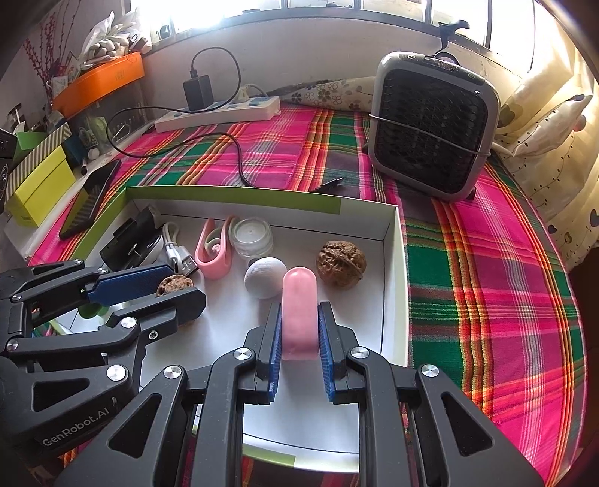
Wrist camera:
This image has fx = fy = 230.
Judging by the image, how wide do you think the pink rounded clip at [300, 301] is (millimeters)? Leave out the unit.
17

In this picture, how far from the camera is the white ball at [262, 280] (millimeters)? Leave out the unit.
126

Distance, the white ball at [262, 280] to the pink rounded clip at [300, 301] (millimeters)? Leave out the unit.
27

